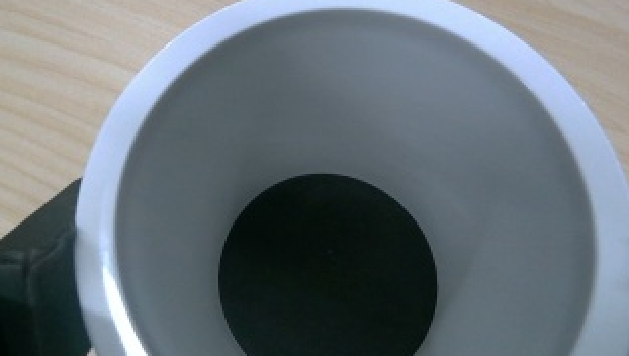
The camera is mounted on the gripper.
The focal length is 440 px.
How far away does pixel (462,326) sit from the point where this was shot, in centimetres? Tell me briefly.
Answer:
The distance from the camera to pixel (462,326) is 10.1 cm.
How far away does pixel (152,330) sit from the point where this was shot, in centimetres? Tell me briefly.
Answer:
The distance from the camera to pixel (152,330) is 7.0 cm.
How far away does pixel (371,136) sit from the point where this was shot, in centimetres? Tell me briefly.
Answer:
The distance from the camera to pixel (371,136) is 11.8 cm.
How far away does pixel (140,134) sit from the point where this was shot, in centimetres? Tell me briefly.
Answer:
The distance from the camera to pixel (140,134) is 7.5 cm.
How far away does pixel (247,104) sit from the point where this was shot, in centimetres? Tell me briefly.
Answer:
The distance from the camera to pixel (247,104) is 9.6 cm.
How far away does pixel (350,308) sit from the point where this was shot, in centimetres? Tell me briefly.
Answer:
The distance from the camera to pixel (350,308) is 13.6 cm.
